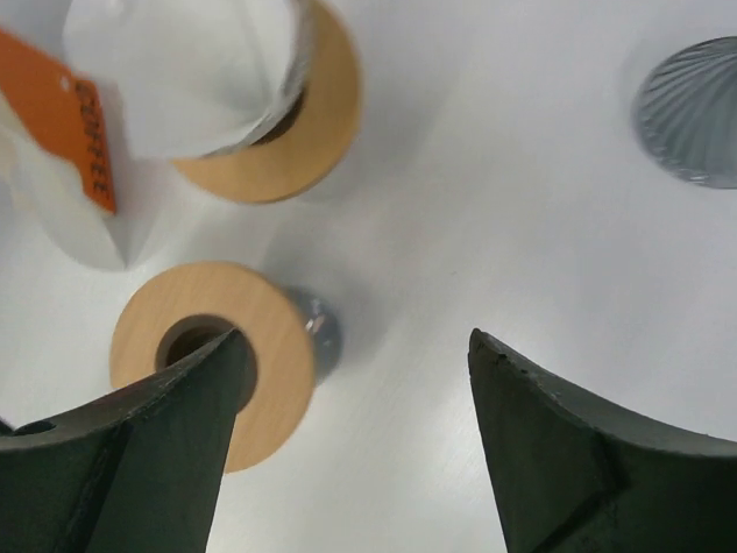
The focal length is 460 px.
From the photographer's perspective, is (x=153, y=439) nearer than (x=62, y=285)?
Yes

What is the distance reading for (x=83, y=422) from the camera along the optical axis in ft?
0.249

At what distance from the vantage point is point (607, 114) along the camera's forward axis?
1.160 ft

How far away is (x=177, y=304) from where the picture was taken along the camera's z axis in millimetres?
254

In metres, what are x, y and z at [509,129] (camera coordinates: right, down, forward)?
(0.113, -0.117, 0.364)

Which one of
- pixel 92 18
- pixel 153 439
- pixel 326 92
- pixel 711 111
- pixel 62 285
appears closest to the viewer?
pixel 153 439

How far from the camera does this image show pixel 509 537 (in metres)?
0.109

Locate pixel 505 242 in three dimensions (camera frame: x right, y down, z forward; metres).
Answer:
(0.110, -0.027, 0.366)

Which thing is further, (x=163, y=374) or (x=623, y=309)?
(x=623, y=309)

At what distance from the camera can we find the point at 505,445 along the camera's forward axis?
11.1 cm

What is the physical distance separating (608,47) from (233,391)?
0.380m

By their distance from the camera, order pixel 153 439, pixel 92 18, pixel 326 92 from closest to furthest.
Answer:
pixel 153 439
pixel 92 18
pixel 326 92

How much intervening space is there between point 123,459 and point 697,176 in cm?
40.9

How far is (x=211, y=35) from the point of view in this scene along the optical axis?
0.216m

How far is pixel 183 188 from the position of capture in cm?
40.4

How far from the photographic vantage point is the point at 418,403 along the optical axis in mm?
378

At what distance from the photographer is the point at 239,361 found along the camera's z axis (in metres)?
0.139

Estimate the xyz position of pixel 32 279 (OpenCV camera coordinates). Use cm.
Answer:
(-31.9, 0.3, 42.7)

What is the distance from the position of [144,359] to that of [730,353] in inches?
16.26

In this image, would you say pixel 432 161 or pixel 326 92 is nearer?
pixel 326 92

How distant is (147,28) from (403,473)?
0.353m

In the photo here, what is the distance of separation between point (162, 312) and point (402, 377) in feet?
0.659

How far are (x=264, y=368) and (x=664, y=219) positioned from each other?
31.7 centimetres
